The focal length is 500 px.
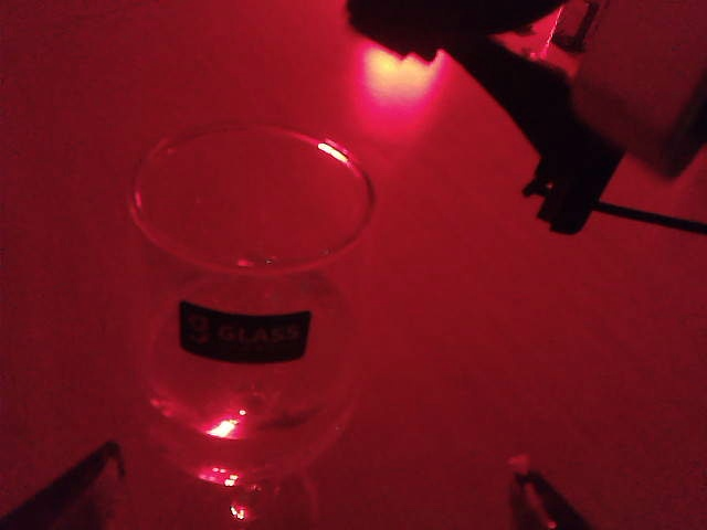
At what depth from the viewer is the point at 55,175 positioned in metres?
0.448

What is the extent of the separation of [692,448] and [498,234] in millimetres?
230

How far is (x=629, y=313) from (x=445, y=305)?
165mm

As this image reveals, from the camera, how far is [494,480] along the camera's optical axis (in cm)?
31.2

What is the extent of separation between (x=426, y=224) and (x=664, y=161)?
0.393m

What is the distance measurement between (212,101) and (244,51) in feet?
0.473

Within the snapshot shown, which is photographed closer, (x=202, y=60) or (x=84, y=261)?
(x=84, y=261)

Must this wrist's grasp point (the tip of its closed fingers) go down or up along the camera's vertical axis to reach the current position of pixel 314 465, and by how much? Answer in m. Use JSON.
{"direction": "down", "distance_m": 0.082}

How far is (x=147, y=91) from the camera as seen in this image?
1.871 ft

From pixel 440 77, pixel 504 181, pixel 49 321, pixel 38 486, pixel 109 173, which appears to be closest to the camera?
pixel 38 486

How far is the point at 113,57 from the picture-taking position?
0.608 meters

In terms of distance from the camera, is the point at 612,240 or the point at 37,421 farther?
the point at 612,240

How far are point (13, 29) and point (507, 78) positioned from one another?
2.305 ft

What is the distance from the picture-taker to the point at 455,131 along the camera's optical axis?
0.617 meters

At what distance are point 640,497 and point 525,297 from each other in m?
0.168

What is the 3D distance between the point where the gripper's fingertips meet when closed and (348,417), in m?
0.240

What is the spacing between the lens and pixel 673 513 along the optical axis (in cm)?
31.5

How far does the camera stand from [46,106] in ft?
1.700

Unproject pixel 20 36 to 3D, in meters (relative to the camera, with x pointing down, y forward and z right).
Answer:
(-0.279, 0.607, -0.416)

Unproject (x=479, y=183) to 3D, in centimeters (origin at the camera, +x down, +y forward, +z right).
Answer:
(-8.9, 54.3, 12.7)

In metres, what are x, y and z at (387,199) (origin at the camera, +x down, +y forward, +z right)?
(-0.067, 0.499, 0.024)

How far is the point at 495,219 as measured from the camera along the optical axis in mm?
503

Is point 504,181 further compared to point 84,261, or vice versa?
point 504,181

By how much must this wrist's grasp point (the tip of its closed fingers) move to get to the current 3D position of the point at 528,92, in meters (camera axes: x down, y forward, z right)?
(-0.094, 0.066, 0.062)

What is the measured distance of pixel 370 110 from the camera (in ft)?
2.036

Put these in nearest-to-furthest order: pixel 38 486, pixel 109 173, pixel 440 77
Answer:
pixel 38 486 → pixel 109 173 → pixel 440 77

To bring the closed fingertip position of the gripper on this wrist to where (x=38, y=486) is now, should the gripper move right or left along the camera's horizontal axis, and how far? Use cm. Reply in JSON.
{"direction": "left", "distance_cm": 16.7}
